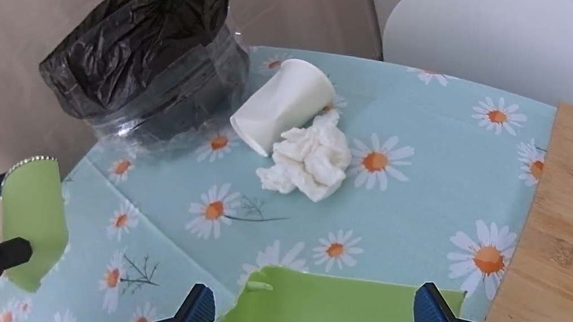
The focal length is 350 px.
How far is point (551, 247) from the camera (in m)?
0.19
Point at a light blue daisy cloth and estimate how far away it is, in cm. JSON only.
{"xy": [434, 199], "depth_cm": 26.5}
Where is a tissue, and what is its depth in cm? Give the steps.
Pixel: (312, 158)
Edge pixels: (261, 185), (347, 144)
Apparent size = √((347 - 261)² + (185 - 144)²) = 95 px
Actual size ≈ 8.3 cm
Distance = focal length · actual size / apparent size = 350 · 8.3 / 95 = 30.6 cm
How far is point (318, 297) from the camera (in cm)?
13.4
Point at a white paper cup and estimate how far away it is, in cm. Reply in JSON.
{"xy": [299, 90], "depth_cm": 31.2}
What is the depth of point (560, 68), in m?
0.32
